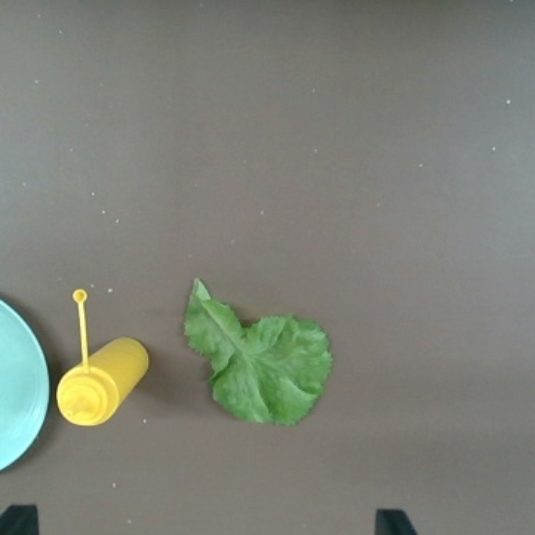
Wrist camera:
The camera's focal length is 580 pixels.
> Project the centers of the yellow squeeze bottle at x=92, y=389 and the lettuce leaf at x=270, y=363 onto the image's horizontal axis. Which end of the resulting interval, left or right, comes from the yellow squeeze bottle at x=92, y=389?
left
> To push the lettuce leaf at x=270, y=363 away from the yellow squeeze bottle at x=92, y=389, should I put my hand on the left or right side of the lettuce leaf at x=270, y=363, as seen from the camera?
left
